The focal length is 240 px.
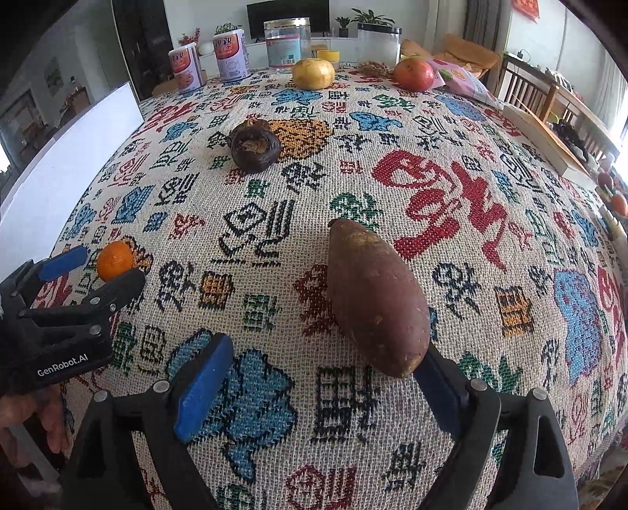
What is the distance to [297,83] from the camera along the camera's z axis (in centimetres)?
28.1

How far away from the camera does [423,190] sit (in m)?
0.17

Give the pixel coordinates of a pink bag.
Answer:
(467,84)

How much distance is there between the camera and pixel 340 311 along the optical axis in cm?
10.2

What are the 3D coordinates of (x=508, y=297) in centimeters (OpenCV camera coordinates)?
(12.5, 1.8, 12.2)

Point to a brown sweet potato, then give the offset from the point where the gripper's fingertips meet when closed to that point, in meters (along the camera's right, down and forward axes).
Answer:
(375, 294), offset (0.021, -0.027, -0.040)

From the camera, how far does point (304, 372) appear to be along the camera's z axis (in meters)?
0.11

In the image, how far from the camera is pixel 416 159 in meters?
0.19

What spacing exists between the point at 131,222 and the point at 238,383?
17.2cm

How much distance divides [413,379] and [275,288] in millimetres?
87

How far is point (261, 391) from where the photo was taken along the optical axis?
104 millimetres

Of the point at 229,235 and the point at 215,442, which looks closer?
the point at 215,442

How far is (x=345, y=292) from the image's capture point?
9.8 centimetres

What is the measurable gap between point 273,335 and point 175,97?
57.1cm

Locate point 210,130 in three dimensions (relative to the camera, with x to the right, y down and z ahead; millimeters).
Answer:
(-130, -169, 237)

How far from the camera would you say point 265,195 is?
0.556 feet

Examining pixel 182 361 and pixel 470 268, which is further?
pixel 470 268

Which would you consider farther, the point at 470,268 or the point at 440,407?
the point at 470,268

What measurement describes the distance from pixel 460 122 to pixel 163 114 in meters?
0.48

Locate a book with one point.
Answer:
(546, 137)
